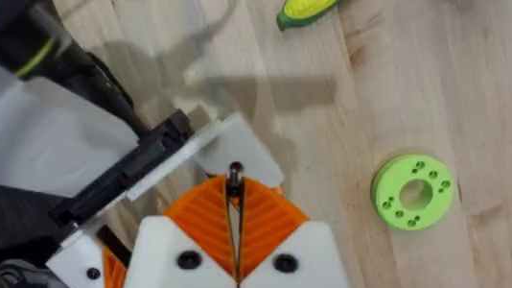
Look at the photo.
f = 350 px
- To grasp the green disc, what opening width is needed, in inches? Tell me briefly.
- For the green disc, the width is 3.5 inches.
